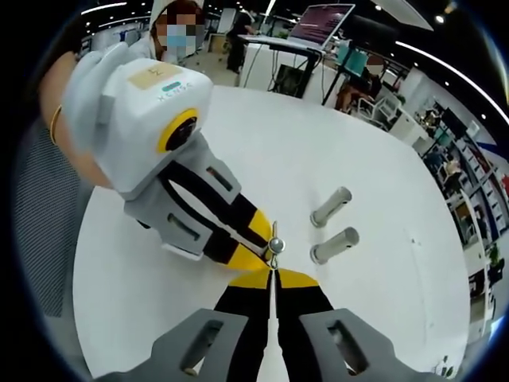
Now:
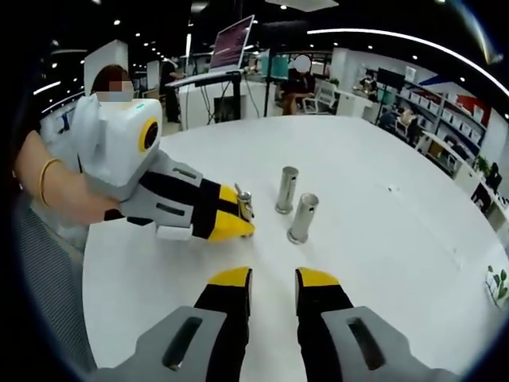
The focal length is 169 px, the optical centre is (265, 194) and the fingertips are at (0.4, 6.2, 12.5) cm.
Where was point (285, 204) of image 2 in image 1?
[323, 218]
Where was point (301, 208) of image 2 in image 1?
[340, 240]
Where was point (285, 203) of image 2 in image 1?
[323, 218]
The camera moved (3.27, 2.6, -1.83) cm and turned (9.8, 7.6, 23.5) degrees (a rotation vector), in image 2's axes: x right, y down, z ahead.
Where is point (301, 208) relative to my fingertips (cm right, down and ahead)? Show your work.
In image 1: (340, 240)
Lens distortion: too large to triangulate
Estimated depth ≈ 16.7 cm
Right of the camera ≈ 3.7 cm
Down from the camera ≈ 1.5 cm
From the fingertips = (right, down, depth) - fingertips = (3.7, 1.5, 16.7) - (0.4, 6.2, 12.5) = (3.3, -4.7, 4.2) cm
Between the fingers? no
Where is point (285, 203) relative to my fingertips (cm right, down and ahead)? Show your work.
In image 1: (323, 218)
Lens distortion: too large to triangulate
Estimated depth ≈ 22.3 cm
Right of the camera ≈ 2.8 cm
Down from the camera ≈ 1.2 cm
From the fingertips = (right, down, depth) - fingertips = (2.8, 1.2, 22.3) - (0.4, 6.2, 12.5) = (2.4, -5.0, 9.8) cm
Between the fingers? no
